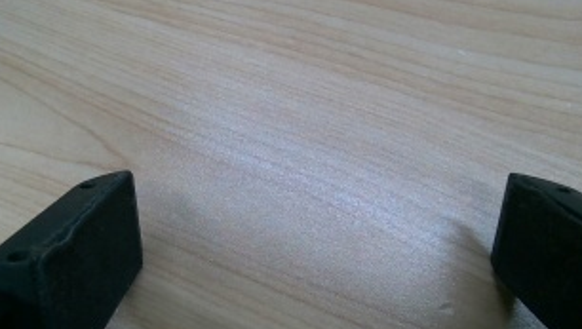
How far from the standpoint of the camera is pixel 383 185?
0.359 ft

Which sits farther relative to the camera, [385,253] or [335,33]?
[335,33]

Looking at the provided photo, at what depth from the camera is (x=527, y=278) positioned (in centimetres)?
7.9

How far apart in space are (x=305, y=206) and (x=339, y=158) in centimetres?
1.7

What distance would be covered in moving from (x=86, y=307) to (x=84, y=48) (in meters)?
0.09

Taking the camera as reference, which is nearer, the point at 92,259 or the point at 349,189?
the point at 92,259

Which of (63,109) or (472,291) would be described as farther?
(63,109)

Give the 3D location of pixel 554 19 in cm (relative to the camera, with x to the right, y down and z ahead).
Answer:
(8.5, -4.7, 13.6)

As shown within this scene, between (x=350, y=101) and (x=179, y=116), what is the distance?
4.9 cm

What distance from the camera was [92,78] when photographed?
12.4cm

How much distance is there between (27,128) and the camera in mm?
116

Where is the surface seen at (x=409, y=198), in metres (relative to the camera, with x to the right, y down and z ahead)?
(0.031, 0.009, 0.108)

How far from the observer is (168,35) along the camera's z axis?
13.2cm

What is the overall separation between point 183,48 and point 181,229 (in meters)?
0.06

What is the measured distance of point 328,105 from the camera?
12.1cm

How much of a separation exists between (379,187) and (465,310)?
0.117 feet

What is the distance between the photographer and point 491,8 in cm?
13.8

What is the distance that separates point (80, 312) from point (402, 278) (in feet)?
0.23

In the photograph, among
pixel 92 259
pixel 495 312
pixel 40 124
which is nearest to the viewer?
pixel 92 259

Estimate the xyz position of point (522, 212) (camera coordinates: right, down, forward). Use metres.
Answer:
(0.045, 0.009, 0.080)

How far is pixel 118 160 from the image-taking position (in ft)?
0.37

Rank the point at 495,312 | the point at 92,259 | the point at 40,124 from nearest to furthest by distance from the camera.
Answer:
the point at 92,259 < the point at 495,312 < the point at 40,124

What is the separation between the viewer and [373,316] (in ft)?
0.31
